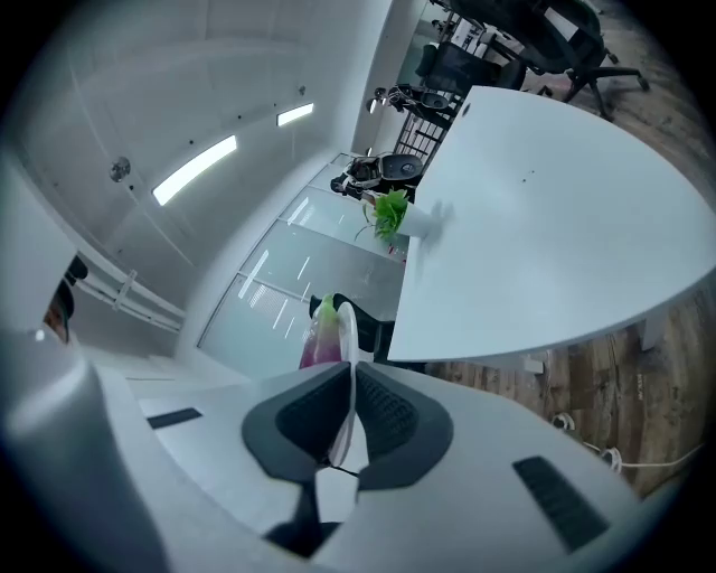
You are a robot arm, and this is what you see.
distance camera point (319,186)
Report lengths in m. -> 3.199m
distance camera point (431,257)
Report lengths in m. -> 0.444m
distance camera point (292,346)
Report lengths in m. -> 1.929m
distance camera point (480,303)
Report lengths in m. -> 0.220m
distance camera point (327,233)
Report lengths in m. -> 2.748m
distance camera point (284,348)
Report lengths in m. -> 1.900m
